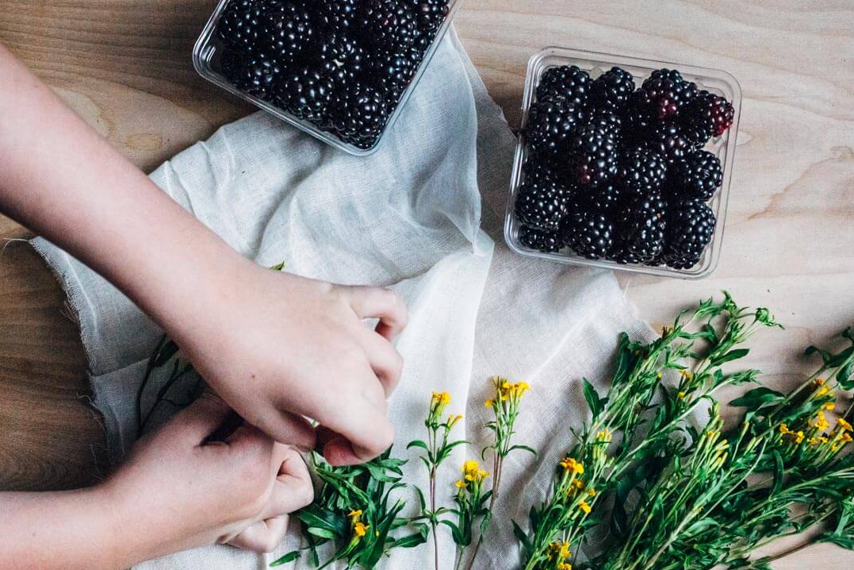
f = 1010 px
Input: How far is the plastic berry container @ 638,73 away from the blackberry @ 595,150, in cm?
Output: 7.2
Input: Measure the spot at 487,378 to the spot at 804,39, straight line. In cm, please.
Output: 23.7
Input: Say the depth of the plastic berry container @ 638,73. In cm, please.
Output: 50.8
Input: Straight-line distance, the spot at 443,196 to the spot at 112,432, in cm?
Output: 20.1
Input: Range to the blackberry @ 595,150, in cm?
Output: 46.1
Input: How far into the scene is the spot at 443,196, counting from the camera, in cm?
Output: 50.8
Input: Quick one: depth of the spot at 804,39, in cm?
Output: 51.7
